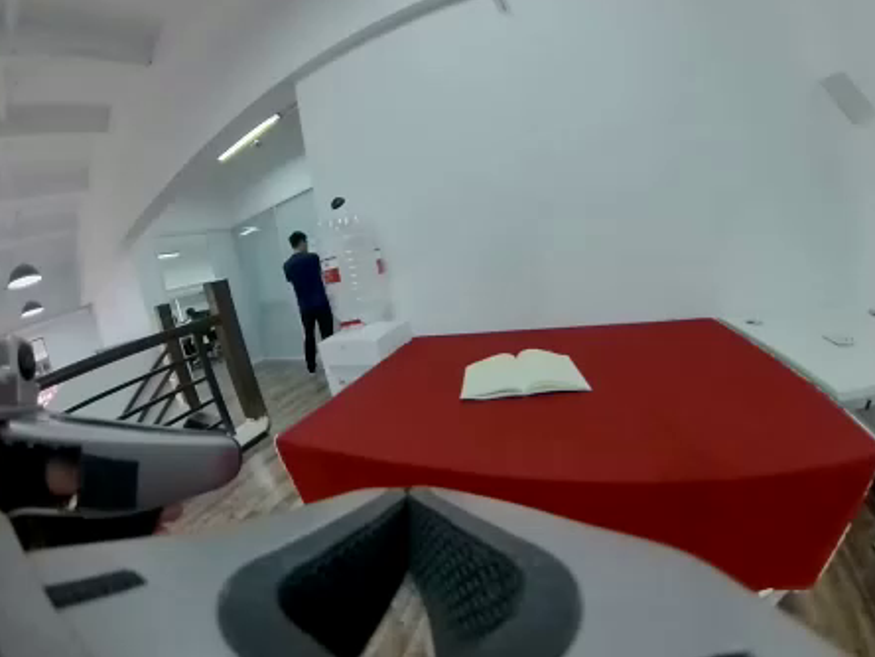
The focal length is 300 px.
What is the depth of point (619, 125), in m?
0.737
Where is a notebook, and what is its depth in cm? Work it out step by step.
Pixel: (525, 371)
Opposite edges: (464, 378), (576, 369)
Size in pixels = sqrt((576 - 464)^2 + (378 - 369)^2) = 112 px
True size: about 28.9 cm
Depth = focal length * true size / size in pixels = 300 * 28.9 / 112 = 77.4 cm
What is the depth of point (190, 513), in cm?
158.7
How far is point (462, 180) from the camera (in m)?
1.045
